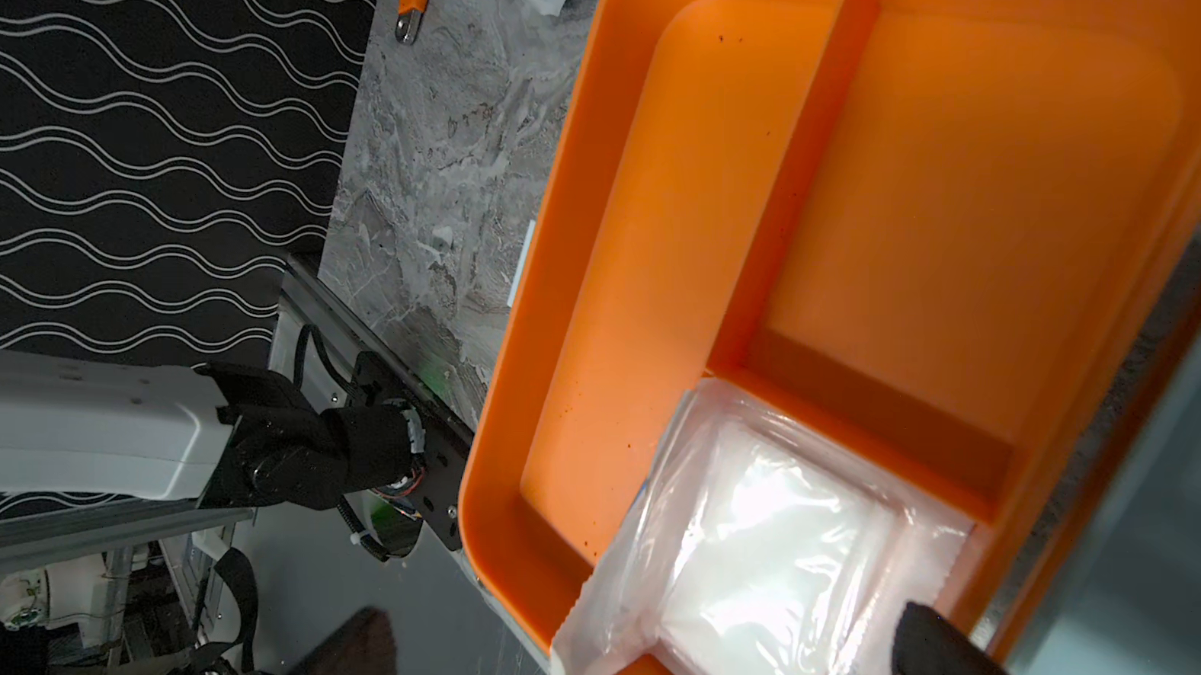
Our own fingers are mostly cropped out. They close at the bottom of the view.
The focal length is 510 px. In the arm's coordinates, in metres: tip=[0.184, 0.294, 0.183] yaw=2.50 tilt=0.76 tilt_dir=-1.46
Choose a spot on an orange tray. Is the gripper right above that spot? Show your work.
Orange tray: pixel (904, 133)
Spot straight below the gripper: (780, 543)
Error right in the picture ≈ 0.037 m
Error up in the picture ≈ 0.105 m
Picture right, in the arm's axes = (cos(yaw), sin(yaw)) = (cos(2.50), sin(2.50)) = (-0.801, 0.598)
Picture up, in the arm's axes = (-sin(yaw), cos(yaw)) = (-0.598, -0.801)
Move = error right · picture right + error up · picture up = 0.037 · (-0.801, 0.598) + 0.105 · (-0.598, -0.801) = (-0.092, -0.062) m
New position = tip + move = (0.184, 0.294) + (-0.092, -0.062) = (0.092, 0.232) m
Length of the move = √((-0.092)² + (-0.062)²) = 0.111 m
Lined up (within 0.02 m)? 0.111 ≥ 0.02, so no
